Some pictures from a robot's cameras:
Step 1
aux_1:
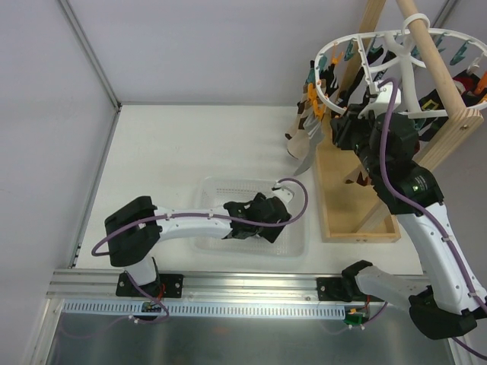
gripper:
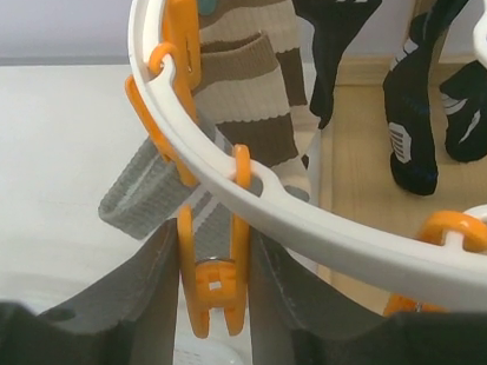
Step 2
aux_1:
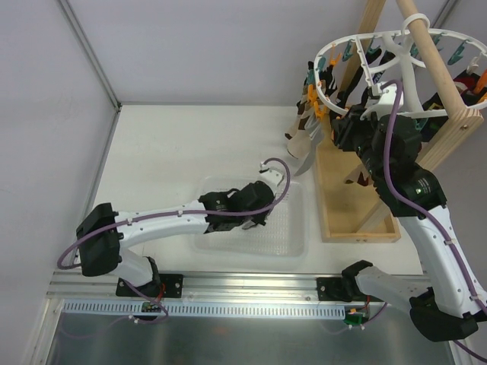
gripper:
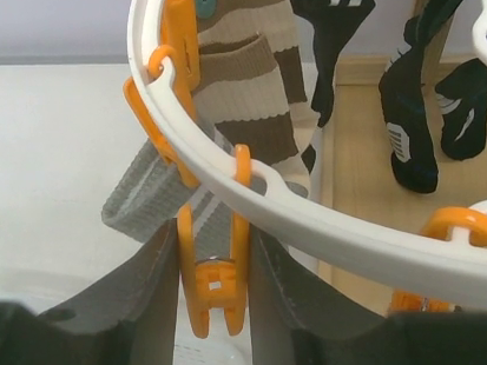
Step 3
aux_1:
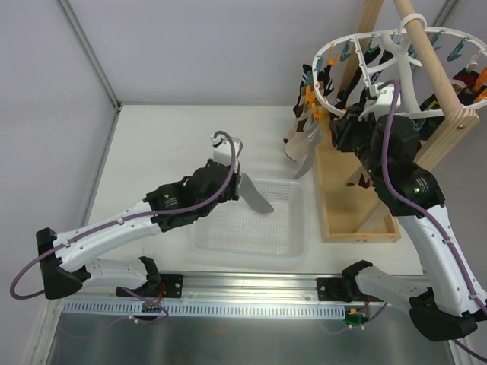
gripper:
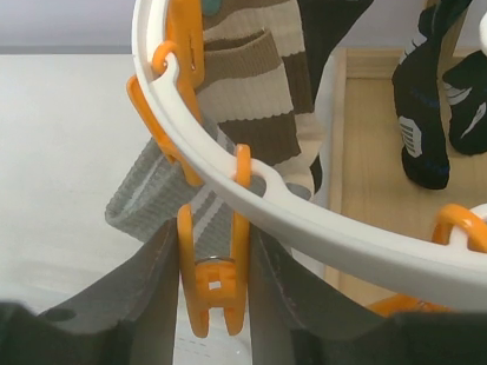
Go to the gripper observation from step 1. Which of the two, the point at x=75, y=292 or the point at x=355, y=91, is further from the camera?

The point at x=355, y=91

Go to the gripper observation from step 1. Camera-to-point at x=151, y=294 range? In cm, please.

8.6 centimeters

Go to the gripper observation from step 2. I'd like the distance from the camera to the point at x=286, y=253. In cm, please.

11.2 centimeters

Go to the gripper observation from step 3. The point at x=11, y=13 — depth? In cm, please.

75.8 centimeters

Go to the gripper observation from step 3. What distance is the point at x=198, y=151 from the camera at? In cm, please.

13.9 centimeters

